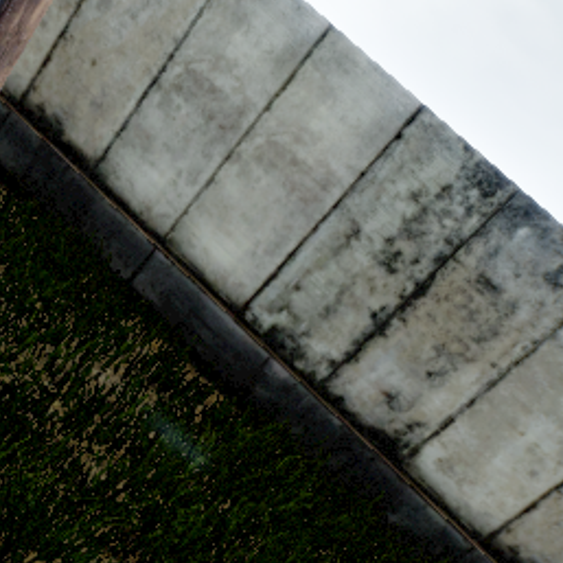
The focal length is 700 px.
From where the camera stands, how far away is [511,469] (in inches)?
300

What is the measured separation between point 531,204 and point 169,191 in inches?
148

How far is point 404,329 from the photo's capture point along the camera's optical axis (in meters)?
7.64

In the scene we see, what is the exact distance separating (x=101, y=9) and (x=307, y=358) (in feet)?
14.8

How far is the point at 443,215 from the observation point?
7373mm

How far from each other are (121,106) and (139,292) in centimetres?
214

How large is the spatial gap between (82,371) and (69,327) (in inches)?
17.0

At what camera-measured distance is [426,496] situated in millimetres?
7875

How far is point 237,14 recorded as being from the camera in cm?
751

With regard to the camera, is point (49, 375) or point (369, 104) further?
point (369, 104)

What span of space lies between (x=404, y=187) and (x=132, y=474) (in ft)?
13.1

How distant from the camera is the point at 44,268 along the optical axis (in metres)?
7.33

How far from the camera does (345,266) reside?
302 inches

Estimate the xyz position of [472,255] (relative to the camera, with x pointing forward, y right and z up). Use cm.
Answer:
(737, 187, 24)

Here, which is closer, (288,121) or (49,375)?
(49,375)

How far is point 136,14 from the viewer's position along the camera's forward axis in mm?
7747

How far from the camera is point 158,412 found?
6403mm

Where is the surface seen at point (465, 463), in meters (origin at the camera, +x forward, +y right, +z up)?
(7.73, 1.95, -1.98)

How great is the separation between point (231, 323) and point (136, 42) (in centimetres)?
328

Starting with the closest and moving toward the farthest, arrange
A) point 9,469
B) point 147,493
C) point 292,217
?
point 9,469, point 147,493, point 292,217

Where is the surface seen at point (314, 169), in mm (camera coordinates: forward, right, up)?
(7587, 303, 1156)

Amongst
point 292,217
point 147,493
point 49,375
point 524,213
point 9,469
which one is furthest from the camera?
point 292,217

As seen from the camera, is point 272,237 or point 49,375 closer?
point 49,375
